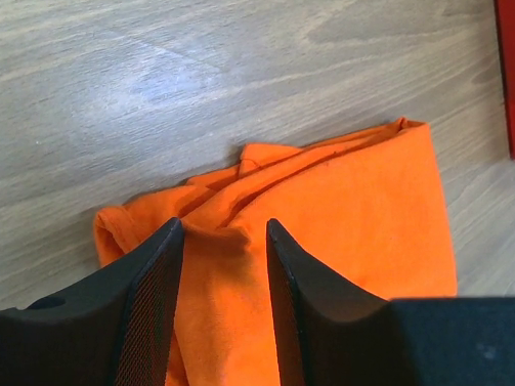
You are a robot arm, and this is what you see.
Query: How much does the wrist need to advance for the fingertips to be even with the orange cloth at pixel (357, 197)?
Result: Roughly 53 millimetres.
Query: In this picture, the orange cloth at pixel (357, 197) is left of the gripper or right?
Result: Looks like right.
